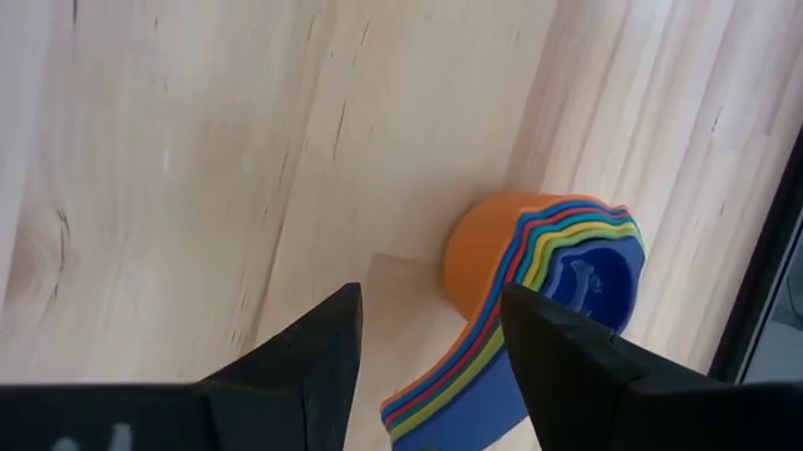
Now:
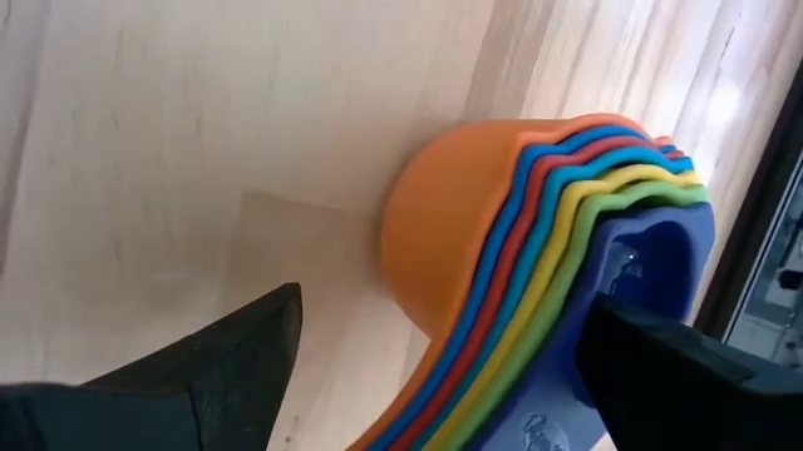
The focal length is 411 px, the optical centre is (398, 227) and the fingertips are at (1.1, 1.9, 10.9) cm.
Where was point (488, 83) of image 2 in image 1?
[520, 161]
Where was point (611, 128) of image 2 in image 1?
[576, 202]
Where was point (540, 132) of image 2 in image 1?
[531, 206]
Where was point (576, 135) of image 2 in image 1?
[553, 208]
